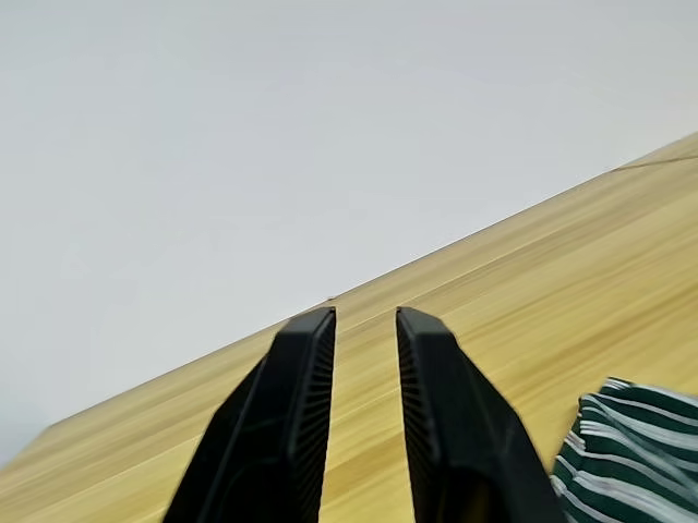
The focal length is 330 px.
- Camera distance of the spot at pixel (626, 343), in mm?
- 333 millimeters
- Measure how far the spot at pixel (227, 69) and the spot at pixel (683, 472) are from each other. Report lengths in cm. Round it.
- 86 centimeters
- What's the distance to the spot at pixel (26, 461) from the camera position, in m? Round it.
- 0.64 meters
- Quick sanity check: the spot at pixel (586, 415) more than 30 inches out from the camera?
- no
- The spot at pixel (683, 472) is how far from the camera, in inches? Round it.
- 8 inches
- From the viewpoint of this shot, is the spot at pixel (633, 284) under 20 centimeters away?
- no
